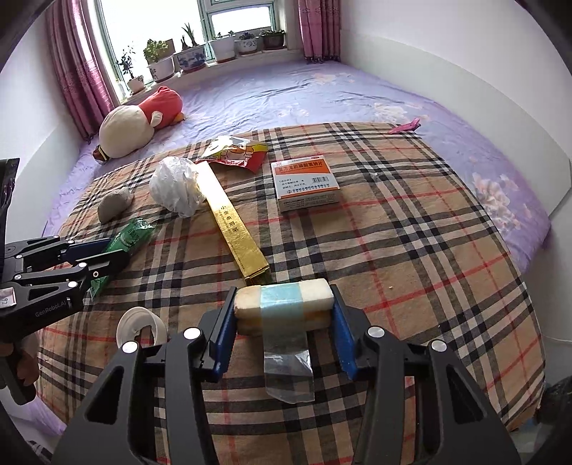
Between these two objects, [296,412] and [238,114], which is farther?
[238,114]

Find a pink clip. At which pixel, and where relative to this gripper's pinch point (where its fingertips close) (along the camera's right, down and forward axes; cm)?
(406, 126), offset (18.5, -20.5, 14.3)

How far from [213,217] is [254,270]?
7.5 centimetres

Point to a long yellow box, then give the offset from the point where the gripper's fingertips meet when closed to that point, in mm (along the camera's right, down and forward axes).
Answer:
(232, 225), offset (-39, -43, 26)

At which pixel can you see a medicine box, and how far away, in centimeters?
[306,184], 17.0 centimeters

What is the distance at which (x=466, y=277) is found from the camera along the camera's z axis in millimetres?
119

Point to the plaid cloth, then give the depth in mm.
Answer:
(411, 250), 140 mm

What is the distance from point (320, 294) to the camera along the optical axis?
0.101 meters

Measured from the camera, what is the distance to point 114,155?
2.556 feet

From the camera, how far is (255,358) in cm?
10.8

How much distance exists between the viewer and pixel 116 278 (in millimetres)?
149

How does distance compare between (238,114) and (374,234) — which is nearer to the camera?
(374,234)

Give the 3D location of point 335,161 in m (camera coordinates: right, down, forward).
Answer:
(0.052, -0.076, 0.216)

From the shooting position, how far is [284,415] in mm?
86

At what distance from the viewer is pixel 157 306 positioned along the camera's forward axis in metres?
0.132

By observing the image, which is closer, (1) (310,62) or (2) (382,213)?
(2) (382,213)

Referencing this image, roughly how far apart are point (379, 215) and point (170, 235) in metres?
0.176

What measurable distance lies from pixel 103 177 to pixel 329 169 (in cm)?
39.2

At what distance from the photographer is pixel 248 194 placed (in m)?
0.195

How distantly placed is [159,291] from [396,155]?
272mm

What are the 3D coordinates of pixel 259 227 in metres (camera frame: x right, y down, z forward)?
(-0.020, -0.006, 0.168)
